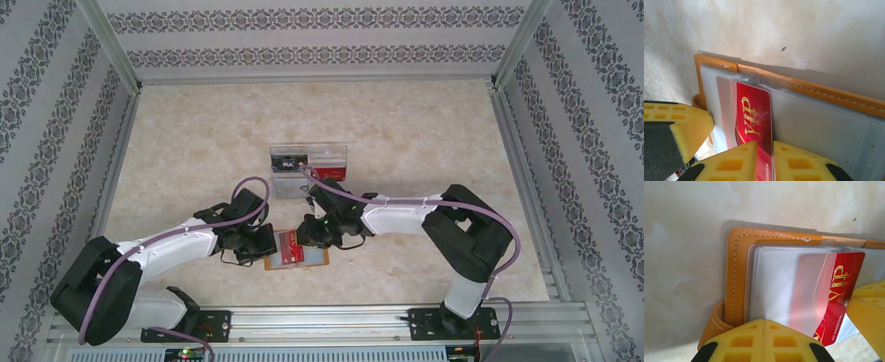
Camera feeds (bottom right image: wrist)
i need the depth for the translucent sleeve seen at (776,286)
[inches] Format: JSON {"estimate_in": 3.3}
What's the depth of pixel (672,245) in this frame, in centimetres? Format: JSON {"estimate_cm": 6.4}
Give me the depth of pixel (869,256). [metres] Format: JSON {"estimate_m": 0.112}
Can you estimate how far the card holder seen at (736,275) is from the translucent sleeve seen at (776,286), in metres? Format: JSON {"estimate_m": 0.024}
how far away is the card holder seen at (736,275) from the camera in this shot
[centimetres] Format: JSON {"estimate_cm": 7.6}
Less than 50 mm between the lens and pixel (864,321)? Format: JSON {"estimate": false}
